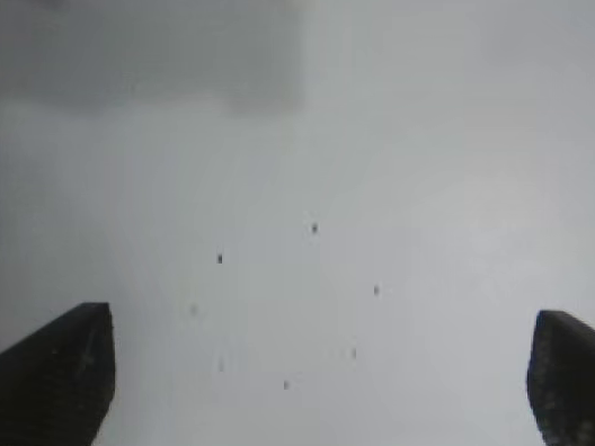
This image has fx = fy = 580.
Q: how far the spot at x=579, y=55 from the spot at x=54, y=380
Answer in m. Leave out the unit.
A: 0.275
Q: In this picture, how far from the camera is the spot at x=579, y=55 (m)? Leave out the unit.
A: 0.278
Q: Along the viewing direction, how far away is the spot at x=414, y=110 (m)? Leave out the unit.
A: 0.285
